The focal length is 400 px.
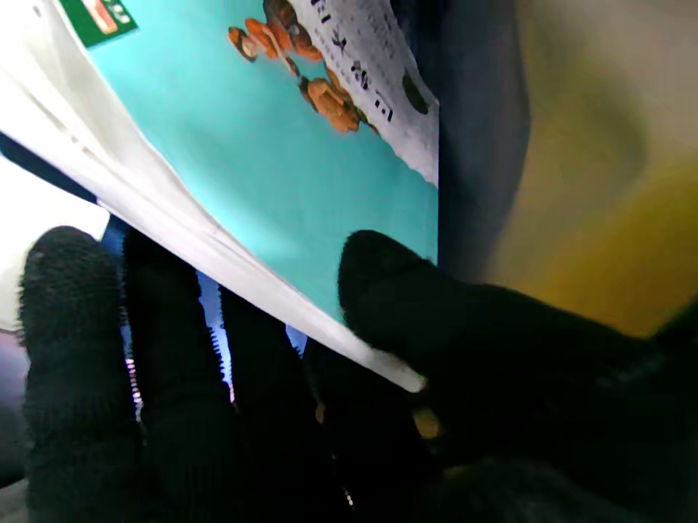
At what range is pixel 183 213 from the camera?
0.081 meters

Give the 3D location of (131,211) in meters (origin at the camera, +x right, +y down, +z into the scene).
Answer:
(-0.044, -0.010, 0.079)

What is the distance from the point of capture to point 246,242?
86 mm

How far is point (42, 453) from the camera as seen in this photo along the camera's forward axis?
0.063 m

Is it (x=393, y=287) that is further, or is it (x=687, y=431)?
(x=393, y=287)

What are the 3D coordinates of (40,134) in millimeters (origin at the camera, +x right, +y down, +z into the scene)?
(-57, -23, 71)

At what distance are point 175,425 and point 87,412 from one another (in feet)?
0.051

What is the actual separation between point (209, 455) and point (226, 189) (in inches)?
2.20

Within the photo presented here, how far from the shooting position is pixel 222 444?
0.077 metres

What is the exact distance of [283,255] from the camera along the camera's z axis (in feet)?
0.300

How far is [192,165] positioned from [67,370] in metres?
0.048

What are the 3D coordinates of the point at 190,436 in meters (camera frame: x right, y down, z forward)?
(-0.030, 0.033, 0.075)

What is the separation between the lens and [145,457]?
6.9 cm

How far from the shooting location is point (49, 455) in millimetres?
63

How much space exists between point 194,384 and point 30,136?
0.056 metres

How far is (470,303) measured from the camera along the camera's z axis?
0.073 metres

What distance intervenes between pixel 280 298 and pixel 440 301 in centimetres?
3.5

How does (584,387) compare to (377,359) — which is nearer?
(584,387)

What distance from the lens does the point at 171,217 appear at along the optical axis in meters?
0.080

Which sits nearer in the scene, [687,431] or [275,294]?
[687,431]

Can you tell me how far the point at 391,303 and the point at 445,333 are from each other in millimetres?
12
